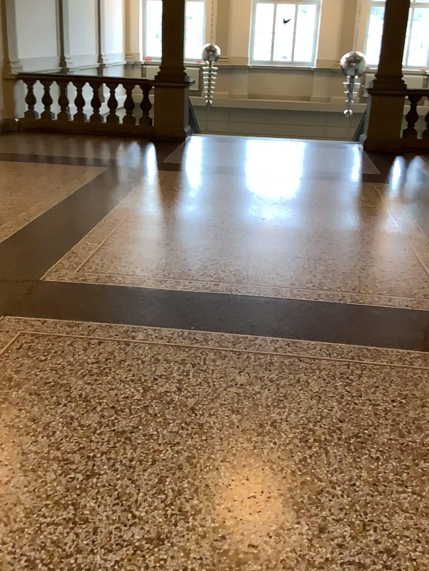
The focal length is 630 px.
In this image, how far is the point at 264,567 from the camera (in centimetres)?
195

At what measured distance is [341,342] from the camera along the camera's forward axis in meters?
3.40

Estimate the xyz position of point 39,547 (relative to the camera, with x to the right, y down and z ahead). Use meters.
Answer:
(-0.54, 0.80, 1.99)

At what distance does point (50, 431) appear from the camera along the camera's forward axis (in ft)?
8.32

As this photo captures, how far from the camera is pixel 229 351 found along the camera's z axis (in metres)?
3.25

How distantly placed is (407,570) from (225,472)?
678 mm

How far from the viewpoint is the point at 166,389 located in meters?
2.87

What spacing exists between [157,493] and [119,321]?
1.45 meters

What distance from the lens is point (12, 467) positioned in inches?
91.6

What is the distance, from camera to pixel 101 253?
4.53m

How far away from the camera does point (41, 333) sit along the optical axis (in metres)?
3.33

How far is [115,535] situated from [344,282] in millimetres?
2548

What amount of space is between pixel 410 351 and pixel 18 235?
3006 mm

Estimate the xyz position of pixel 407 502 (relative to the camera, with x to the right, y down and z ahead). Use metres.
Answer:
(0.66, 0.75, 2.25)

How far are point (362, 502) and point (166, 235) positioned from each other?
3077 mm

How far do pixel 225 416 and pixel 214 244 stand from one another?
2.27 metres

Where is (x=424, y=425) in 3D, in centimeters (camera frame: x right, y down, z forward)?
(87, 58, 268)

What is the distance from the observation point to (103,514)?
2128 mm
